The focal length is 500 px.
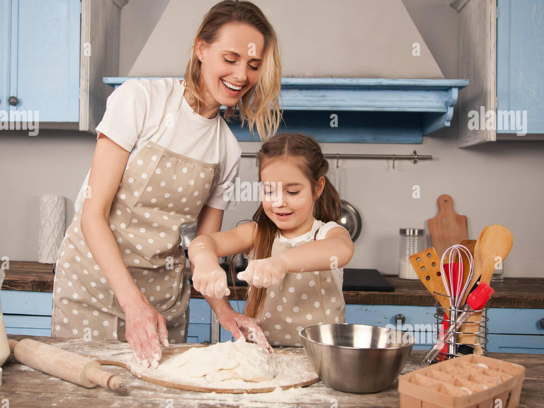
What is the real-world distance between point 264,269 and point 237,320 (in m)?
0.31

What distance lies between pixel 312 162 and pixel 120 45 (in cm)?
174

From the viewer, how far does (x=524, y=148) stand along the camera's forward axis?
2613mm

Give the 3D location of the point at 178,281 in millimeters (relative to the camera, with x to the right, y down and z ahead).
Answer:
(-280, 231, 1488)

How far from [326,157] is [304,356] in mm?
1672

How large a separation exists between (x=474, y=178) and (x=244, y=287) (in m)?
1.37

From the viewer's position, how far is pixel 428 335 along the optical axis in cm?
206

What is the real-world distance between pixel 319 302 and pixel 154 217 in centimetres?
50

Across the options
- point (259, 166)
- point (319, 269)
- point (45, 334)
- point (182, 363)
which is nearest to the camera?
point (182, 363)

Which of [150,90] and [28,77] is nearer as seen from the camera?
[150,90]

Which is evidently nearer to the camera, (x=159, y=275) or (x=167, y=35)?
(x=159, y=275)

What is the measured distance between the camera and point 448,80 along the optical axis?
2.08m

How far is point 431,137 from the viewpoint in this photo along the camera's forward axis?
8.60 feet

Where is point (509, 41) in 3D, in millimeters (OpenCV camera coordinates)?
(1045, -715, 2280)

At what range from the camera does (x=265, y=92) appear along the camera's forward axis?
1.37m

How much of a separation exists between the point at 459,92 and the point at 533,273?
0.99 m

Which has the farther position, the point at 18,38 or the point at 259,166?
the point at 18,38

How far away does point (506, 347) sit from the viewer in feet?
6.68

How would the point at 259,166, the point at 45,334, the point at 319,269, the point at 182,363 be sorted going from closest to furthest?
the point at 182,363 < the point at 319,269 < the point at 259,166 < the point at 45,334

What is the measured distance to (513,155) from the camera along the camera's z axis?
262 cm

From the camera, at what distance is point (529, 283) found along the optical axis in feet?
7.89

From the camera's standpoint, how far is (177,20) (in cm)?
230

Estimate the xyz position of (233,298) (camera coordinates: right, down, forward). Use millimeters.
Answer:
(-157, 385, 2040)
